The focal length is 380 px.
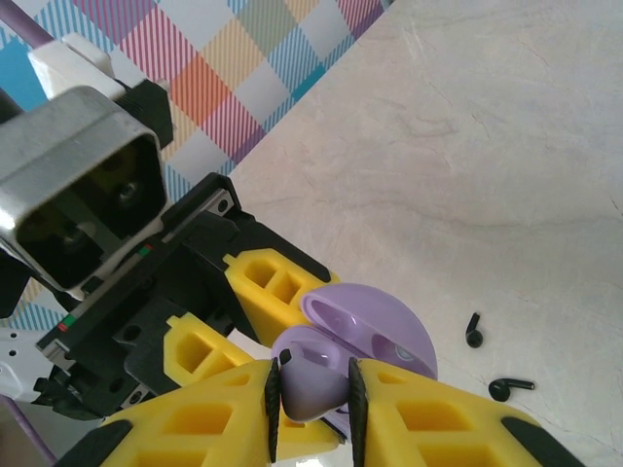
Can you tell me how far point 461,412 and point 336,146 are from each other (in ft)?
1.76

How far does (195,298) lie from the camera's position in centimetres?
15.9

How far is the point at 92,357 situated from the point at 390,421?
0.11m

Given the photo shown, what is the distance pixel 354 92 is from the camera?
621mm

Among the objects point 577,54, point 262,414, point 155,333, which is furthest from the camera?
point 577,54

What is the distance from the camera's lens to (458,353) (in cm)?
33.7

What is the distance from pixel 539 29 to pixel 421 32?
183 millimetres

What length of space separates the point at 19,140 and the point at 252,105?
0.68 m

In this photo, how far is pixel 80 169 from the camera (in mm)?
85

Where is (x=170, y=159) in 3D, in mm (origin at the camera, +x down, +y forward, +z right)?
(-137, 688, -245)

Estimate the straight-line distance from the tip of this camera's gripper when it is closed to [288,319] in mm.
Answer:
42

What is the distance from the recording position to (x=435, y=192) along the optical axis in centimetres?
43.8

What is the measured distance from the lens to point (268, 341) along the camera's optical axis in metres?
0.16

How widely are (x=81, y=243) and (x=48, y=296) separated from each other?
719 millimetres

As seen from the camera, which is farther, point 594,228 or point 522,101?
point 522,101

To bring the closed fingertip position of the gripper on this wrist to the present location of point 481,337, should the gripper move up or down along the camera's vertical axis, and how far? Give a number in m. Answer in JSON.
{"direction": "down", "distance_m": 0.053}

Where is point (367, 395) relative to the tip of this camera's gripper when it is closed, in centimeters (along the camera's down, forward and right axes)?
(-0.5, -2.3, 1.0)

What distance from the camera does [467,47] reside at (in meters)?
0.54

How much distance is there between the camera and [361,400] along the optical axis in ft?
0.24

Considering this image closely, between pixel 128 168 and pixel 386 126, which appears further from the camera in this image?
pixel 386 126

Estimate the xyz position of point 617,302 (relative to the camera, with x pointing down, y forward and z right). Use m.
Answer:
(0.052, 0.295, 0.242)

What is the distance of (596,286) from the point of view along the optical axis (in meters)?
0.31

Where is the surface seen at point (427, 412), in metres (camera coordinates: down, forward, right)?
(0.032, 0.069, 0.022)

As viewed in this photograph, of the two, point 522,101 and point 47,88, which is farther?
point 522,101

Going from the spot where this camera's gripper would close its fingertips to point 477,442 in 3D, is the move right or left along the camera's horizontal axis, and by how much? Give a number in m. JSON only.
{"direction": "right", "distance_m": 0.024}

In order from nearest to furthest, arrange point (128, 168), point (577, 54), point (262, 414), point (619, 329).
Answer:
point (262, 414)
point (128, 168)
point (619, 329)
point (577, 54)

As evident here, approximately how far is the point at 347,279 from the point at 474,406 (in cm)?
37.5
